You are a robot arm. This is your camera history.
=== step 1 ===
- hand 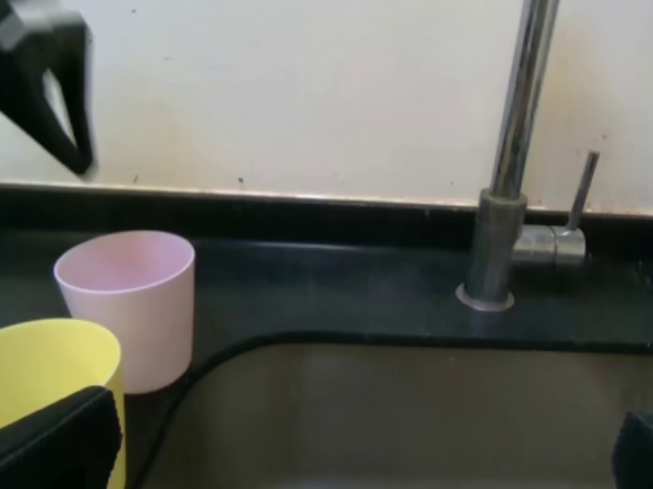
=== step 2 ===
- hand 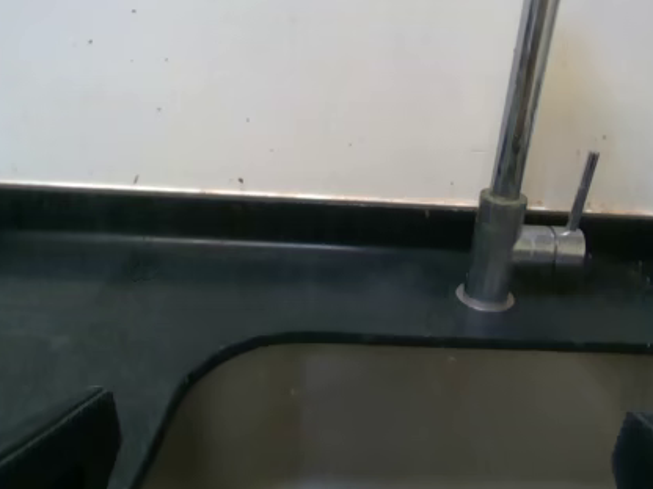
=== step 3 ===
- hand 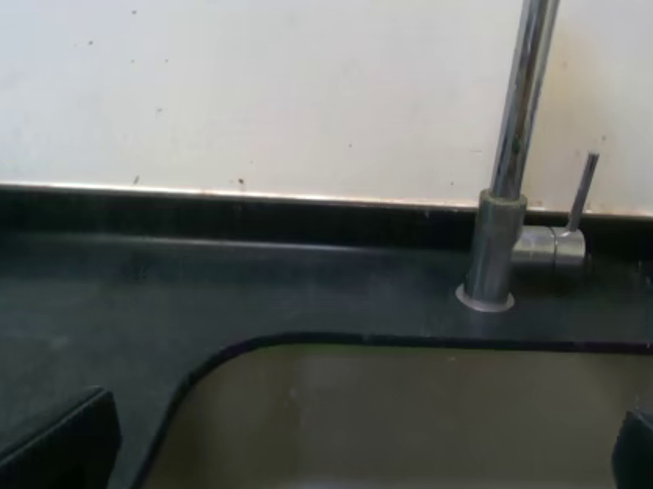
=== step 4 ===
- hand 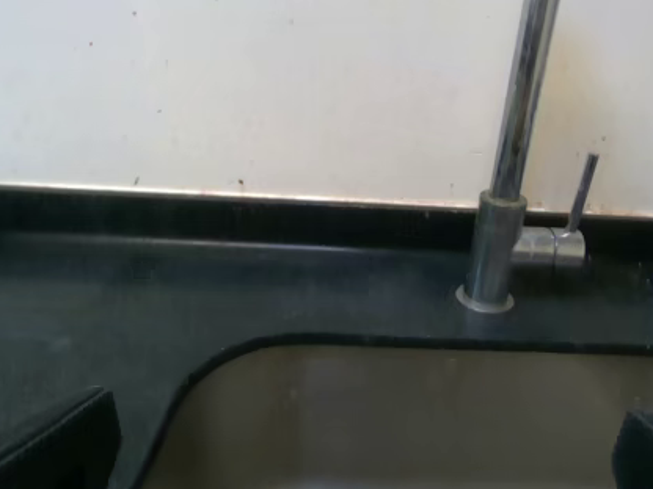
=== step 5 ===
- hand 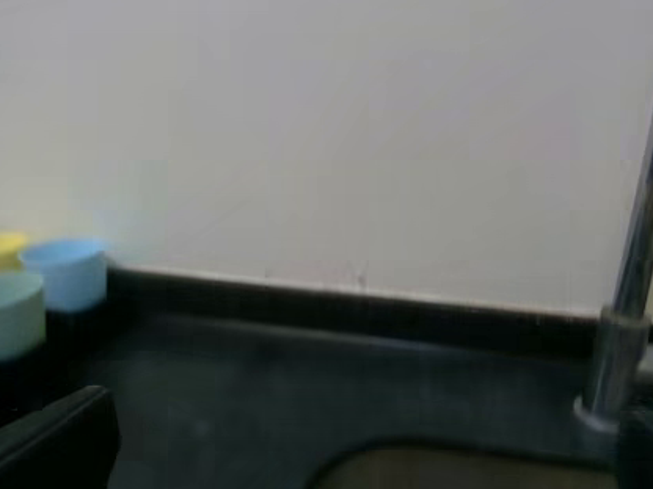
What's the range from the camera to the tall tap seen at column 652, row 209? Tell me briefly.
It's about 34.7 centimeters away.
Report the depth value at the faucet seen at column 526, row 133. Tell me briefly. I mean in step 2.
Close to 36.3 centimeters.
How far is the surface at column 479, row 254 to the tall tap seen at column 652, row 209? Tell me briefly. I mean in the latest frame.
Looks like 18.2 centimeters.
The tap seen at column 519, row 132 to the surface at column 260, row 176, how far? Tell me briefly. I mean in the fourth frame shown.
approx 25.5 centimeters
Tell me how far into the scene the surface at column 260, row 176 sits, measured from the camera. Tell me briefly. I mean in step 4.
Around 51.5 centimeters.
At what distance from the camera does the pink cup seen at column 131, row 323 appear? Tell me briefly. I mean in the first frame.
Maybe 30.2 centimeters.
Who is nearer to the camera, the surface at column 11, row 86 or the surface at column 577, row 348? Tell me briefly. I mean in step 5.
The surface at column 577, row 348 is nearer.
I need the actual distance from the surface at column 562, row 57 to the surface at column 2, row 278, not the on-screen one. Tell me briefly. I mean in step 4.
It comes to 53.6 centimeters.
